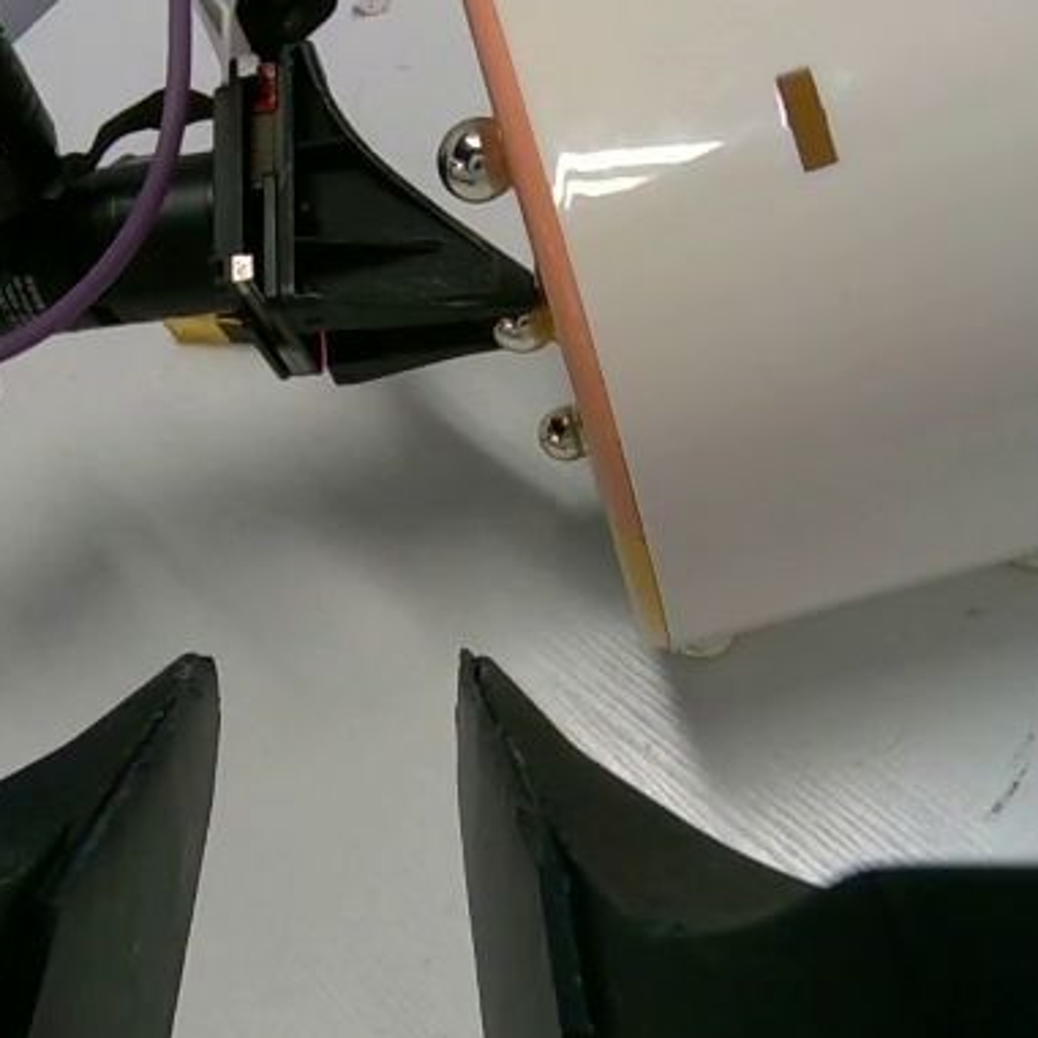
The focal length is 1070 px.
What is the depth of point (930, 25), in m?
0.223
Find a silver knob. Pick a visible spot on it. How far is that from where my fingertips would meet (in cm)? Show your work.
Where the fingertips would meet: at (336, 679), depth ≈ 14.9 cm
Silver knob: at (469, 162), depth ≈ 29.4 cm
Forward = object depth - fingertip depth = 29.4 - 14.9 = 14.5 cm
Right of the fingertips ≈ 3.1 cm
Down from the fingertips ≈ -12.7 cm
Straight-line distance = √(forward² + right² + down²) = √(14.5² + 3.1² + (-12.7)²) = 19.5 cm
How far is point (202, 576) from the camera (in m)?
0.534
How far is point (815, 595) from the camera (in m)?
0.314
